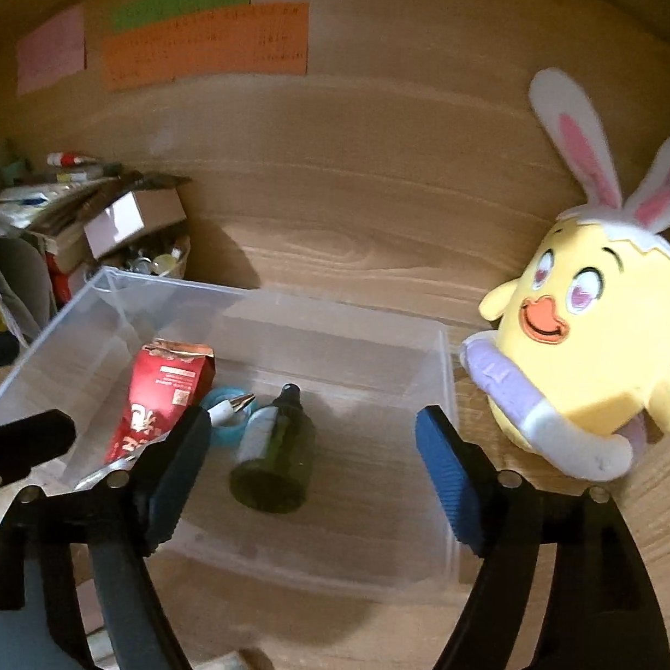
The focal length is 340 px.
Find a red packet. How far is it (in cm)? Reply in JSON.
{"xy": [173, 376], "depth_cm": 21.7}
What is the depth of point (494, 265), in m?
0.27
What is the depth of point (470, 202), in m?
0.24
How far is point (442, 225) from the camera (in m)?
0.26
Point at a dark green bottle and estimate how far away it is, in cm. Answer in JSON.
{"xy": [270, 477], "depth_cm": 15.0}
